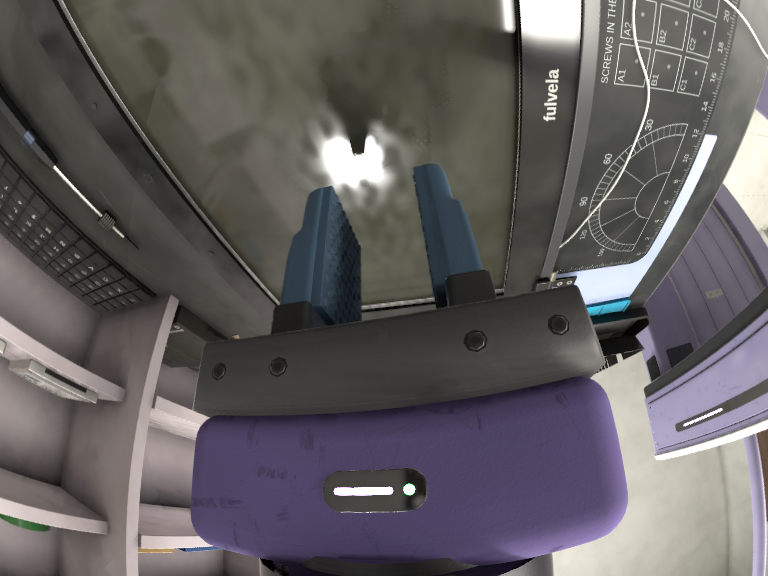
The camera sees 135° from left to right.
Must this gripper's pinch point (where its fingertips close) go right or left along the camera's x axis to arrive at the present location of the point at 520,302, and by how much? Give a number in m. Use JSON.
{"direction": "right", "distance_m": 0.029}

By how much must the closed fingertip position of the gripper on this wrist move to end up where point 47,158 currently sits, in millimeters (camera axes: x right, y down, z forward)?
(-207, -49, -16)

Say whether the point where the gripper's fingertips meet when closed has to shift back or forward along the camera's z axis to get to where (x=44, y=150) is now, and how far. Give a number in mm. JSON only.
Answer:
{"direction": "back", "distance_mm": 19}

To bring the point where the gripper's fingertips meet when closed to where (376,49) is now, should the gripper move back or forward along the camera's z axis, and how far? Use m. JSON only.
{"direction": "back", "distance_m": 0.026}

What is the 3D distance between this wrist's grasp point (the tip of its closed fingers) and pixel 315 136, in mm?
50

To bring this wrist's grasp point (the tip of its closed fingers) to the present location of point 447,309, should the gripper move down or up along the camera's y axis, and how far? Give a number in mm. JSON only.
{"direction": "down", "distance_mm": 35}

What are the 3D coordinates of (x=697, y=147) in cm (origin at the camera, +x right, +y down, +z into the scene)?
(19.9, -8.9, 12.5)

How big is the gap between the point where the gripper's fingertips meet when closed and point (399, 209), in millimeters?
49

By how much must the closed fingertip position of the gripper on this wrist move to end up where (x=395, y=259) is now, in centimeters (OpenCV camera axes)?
(0.7, 1.2, 8.3)

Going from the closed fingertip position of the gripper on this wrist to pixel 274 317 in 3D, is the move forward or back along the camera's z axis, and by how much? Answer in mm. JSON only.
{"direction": "back", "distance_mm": 43}

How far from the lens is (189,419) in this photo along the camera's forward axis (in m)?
0.239

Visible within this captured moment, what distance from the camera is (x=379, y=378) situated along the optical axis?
0.207 ft

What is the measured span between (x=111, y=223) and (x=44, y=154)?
72 millimetres

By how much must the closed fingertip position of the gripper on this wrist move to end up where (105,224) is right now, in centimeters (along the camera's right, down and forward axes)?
(-19.1, -1.3, 3.6)

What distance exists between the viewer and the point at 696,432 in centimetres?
29.1

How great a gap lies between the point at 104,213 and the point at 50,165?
0.055m

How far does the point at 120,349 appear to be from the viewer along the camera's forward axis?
0.239m

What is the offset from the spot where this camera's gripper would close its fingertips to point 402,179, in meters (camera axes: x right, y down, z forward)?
(0.009, -0.024, 0.029)

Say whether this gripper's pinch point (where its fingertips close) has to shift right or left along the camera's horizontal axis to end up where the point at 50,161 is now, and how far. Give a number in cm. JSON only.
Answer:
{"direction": "left", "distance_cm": 20.6}
